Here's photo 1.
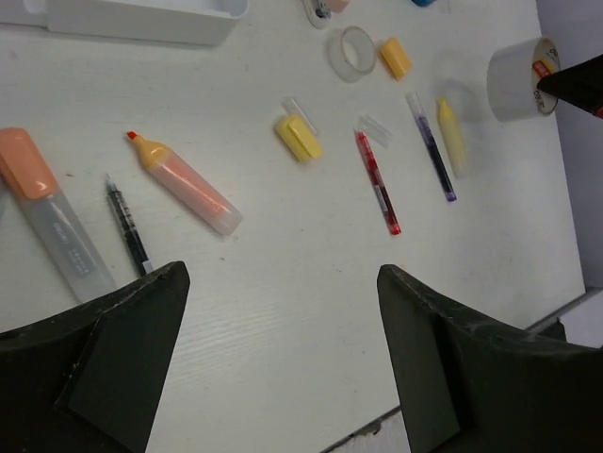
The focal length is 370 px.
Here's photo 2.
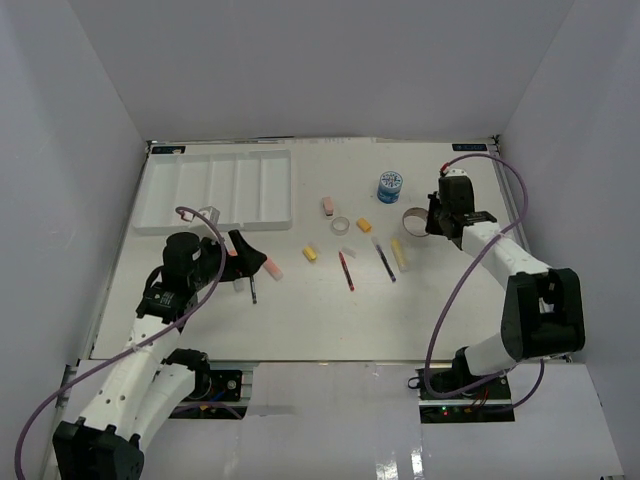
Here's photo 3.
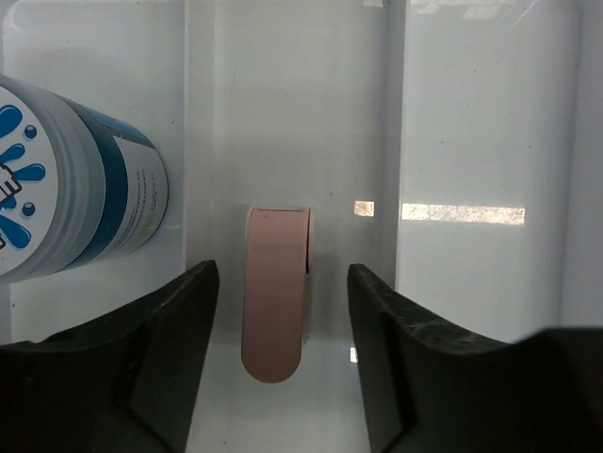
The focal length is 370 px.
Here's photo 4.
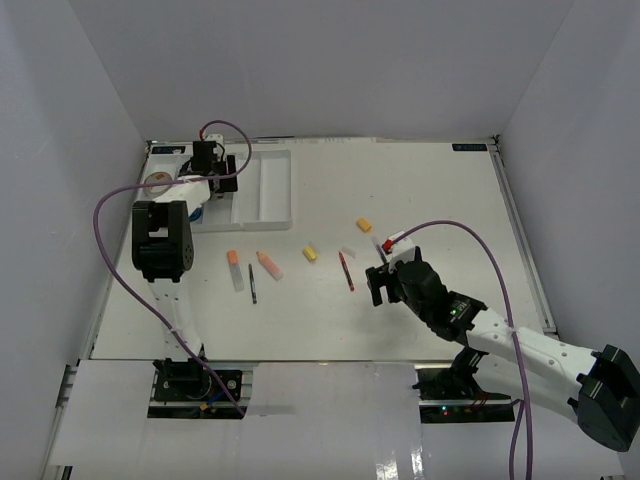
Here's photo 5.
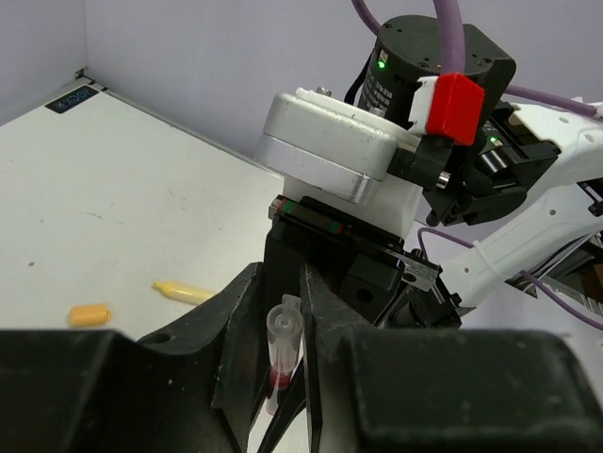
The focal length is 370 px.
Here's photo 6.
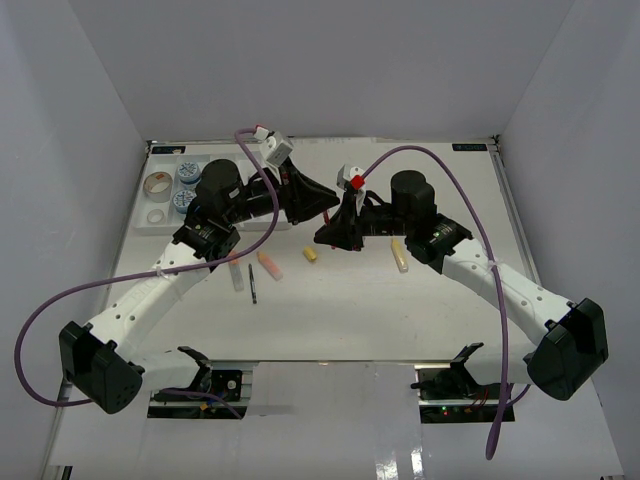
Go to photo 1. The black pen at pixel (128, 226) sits 25.5 cm from the camera.
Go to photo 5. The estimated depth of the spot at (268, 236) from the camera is 15.9 cm.
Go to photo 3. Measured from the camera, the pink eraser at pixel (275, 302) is 13.3 cm away.
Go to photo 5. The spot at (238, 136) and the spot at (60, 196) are 36.7 cm apart.
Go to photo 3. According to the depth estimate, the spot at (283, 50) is 16.1 cm from the camera.
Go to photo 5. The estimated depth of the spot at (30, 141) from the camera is 60.5 cm.
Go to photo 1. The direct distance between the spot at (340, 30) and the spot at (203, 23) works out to 17.5 cm.
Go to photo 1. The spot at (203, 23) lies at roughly 27.0 cm from the camera.
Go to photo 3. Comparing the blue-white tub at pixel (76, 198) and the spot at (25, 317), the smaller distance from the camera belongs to the blue-white tub at pixel (76, 198).
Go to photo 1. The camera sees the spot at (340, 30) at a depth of 38.7 cm.
